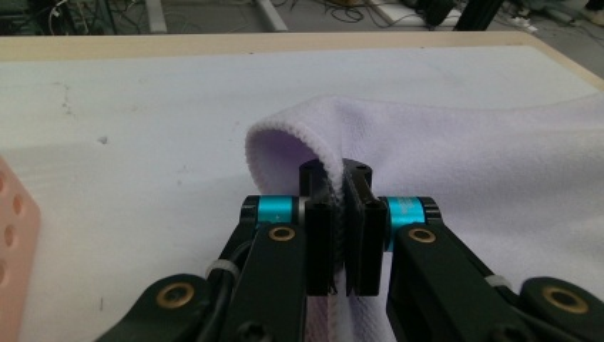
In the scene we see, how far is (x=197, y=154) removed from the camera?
0.644 feet

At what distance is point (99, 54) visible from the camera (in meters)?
0.258

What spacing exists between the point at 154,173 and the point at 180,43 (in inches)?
6.79

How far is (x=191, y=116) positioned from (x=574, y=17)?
3.835m

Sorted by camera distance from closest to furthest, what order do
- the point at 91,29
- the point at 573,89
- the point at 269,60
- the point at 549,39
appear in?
the point at 269,60
the point at 573,89
the point at 91,29
the point at 549,39

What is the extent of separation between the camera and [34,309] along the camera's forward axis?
0.127 m

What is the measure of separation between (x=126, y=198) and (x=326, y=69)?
0.203 m

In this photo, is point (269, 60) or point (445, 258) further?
point (269, 60)

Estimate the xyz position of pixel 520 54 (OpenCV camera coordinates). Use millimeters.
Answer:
(282, -150, 396)

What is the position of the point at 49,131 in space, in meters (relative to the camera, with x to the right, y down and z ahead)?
(-0.155, -0.024, 0.188)

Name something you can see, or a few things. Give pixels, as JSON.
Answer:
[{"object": "towel", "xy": [497, 164]}]

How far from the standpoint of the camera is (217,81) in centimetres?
24.8

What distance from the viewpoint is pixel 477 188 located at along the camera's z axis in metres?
0.164

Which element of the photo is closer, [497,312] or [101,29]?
[497,312]

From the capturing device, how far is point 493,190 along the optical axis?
0.166m

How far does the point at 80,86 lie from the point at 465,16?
51.84 inches

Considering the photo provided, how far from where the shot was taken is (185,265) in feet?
0.492

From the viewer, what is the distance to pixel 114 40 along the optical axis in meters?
0.288
